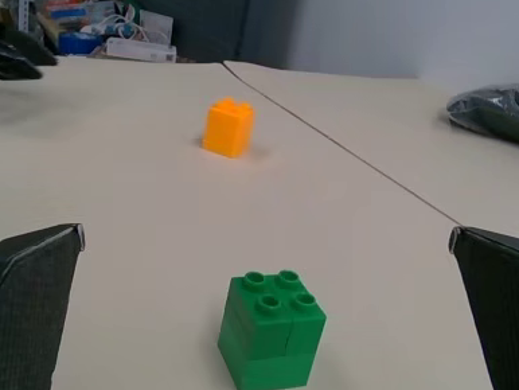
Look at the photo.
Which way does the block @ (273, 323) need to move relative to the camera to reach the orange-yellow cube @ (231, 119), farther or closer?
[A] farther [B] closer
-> A
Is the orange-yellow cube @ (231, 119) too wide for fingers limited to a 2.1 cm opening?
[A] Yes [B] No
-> A
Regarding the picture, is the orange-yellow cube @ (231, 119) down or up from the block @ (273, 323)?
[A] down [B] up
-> B
